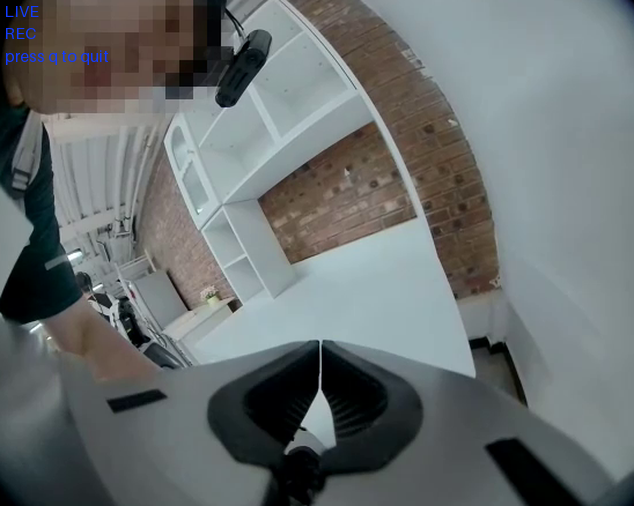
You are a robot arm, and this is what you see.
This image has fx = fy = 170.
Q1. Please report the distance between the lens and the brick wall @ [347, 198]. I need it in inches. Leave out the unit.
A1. 32

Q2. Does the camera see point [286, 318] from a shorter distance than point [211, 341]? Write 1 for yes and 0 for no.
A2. 1

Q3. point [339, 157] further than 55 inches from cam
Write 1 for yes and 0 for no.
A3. 0

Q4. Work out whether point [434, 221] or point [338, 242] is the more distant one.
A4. point [338, 242]

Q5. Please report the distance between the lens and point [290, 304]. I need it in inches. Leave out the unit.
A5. 26

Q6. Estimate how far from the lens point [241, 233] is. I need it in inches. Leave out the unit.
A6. 31

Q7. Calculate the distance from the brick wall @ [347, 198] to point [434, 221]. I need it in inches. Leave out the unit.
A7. 16

